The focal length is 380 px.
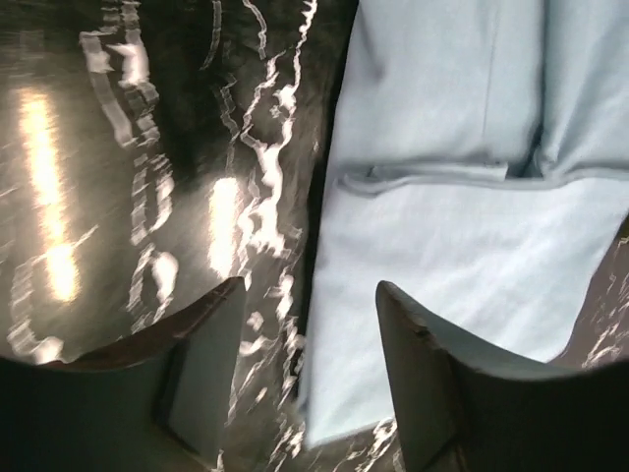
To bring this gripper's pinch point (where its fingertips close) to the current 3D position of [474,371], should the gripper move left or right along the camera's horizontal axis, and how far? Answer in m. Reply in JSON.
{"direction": "right", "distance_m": 0.029}

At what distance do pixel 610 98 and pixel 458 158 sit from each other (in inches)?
3.77

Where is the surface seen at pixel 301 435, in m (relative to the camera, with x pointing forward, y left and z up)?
(0.309, 0.012, -0.158)

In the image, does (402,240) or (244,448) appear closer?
(402,240)

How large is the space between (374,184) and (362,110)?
0.038 metres

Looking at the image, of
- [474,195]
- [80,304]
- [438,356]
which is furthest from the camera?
[474,195]

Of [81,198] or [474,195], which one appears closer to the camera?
[81,198]

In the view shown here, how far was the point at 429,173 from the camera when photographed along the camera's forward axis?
211 millimetres

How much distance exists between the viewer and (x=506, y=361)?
0.074m

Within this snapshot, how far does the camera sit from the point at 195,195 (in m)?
0.184

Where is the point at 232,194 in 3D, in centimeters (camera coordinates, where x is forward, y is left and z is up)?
(19.1, 4.2, 2.3)

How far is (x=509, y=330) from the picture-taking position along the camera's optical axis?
11.83 inches

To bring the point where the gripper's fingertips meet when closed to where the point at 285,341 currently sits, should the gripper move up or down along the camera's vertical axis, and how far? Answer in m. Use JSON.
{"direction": "down", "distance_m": 0.048}

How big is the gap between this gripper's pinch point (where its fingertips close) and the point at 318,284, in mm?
72

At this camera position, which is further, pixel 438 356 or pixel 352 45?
pixel 352 45

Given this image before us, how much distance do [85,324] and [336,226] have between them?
0.457 ft

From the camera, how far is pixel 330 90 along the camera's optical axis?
0.608ft

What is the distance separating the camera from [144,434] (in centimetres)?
6.4

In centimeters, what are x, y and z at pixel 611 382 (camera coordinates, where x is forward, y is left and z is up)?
(3.8, -3.0, -1.4)

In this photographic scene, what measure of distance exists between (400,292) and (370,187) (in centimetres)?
8.5

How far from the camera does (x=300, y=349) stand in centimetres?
26.3

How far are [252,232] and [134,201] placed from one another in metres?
0.060

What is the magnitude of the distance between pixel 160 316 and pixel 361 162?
137 millimetres

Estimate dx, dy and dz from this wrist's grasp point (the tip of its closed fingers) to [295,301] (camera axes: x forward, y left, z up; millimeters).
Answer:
(91, 11, -19)

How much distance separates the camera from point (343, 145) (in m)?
0.197

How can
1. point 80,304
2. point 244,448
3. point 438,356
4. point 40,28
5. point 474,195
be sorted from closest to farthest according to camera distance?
point 438,356 < point 40,28 < point 80,304 < point 474,195 < point 244,448

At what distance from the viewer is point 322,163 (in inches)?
7.97
